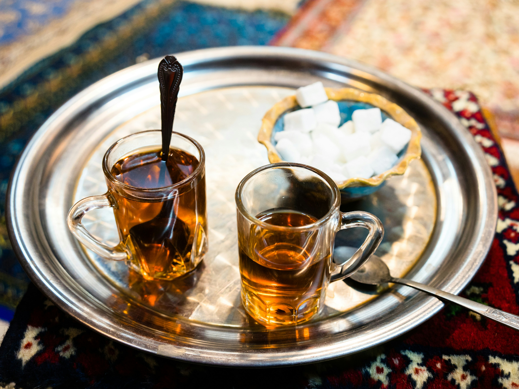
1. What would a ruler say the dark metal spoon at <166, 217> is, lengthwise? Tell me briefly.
12.5 cm end to end.
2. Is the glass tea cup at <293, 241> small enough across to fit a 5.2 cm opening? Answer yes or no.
no
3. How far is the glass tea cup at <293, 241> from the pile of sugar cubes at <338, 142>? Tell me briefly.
My estimate is 12.4 cm.
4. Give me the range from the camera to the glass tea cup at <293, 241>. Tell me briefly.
35.1 cm.
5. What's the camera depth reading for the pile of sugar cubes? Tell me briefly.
The pile of sugar cubes sits about 45.3 cm away.
